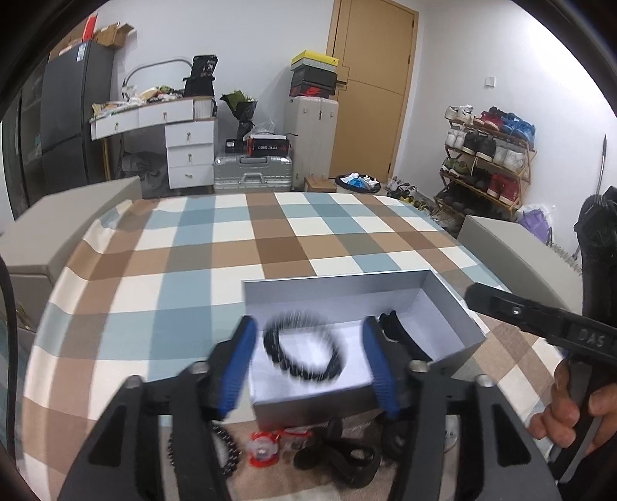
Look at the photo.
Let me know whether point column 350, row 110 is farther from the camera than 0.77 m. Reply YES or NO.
YES.
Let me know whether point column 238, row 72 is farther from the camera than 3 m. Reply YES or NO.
NO.
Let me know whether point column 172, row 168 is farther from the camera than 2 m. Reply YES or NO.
NO.
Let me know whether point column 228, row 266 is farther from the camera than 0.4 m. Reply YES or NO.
NO.
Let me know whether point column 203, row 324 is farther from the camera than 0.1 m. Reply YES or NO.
YES.
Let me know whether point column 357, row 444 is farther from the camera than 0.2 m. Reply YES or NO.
NO.
